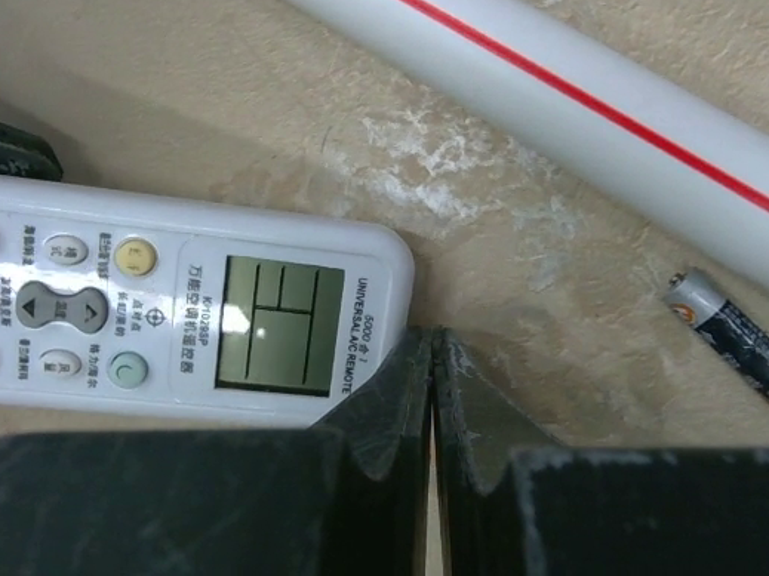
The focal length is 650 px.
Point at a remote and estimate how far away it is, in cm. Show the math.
Location: (15, 290)
Edge pixels: (90, 409), (108, 191)
Size in the image = sqrt((108 - 90)**2 + (409 - 191)**2) = 219 px
Real size ~ 4.8 cm
Depth = focal length * real size / size in the image = 650 * 4.8 / 219 = 14.2 cm
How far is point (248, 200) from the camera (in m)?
0.17
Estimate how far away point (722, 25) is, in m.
0.14
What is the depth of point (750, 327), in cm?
13.1
